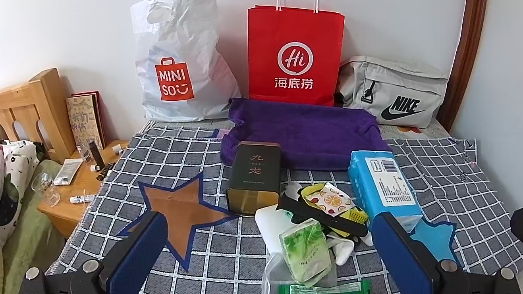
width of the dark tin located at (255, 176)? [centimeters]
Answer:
7.8 centimetres
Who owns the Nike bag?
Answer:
Can't tell from the photo.
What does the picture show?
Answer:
A table with a dark grid-patterned cloth holds shopping bags, a purple cloth, a dark box and various packets, with gripper jaws at the lower edge.
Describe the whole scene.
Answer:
A table covered with a grid-patterned cloth with star shapes stands against a pale wall. At the back are a white Miniso bag, a red paper bag and a light Nike bag, with a purple cloth, a dark box and several packages in front. A wooden surface with small items is on the left, and dark gripper jaws reach in from the bottom.
